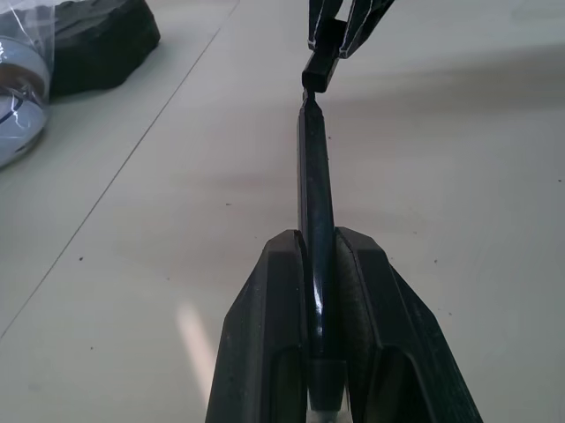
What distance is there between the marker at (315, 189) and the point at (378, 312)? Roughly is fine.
Roughly 0.05 m in a straight line.

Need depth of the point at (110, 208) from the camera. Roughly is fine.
I'd say 0.27 m.

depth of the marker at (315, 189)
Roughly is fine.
About 0.10 m from the camera.

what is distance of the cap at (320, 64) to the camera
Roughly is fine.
It's about 0.13 m away.

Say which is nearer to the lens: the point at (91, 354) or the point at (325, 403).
The point at (325, 403) is in front.

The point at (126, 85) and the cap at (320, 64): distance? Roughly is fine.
Best guess: 0.36 m.

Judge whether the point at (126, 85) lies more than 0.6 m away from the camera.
Nope

